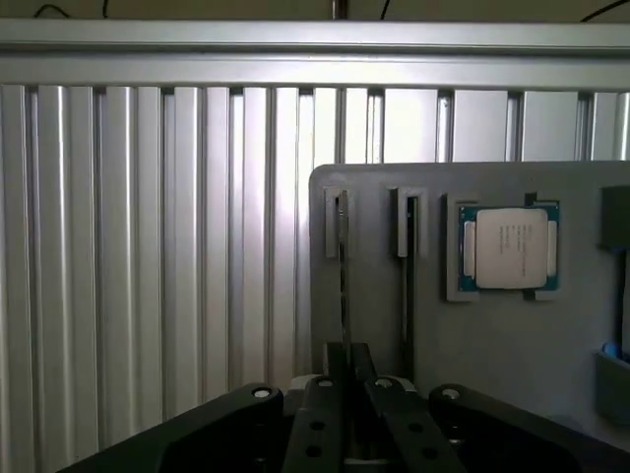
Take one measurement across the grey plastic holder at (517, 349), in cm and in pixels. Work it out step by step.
Physical span ~ 16.9 cm
Edge pixels: (312, 305), (613, 305)
Span in pixels = 613 - 312 = 301 px
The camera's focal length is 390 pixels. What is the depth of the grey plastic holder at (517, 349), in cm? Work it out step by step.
Depth = focal length * physical span / span in pixels = 390 * 16.9 / 301 = 21.9 cm
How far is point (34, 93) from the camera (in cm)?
22.7
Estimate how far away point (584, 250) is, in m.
0.214
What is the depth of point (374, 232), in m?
0.216
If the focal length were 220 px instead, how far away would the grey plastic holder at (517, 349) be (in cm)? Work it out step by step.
Depth = focal length * physical span / span in pixels = 220 * 16.9 / 301 = 12.4 cm
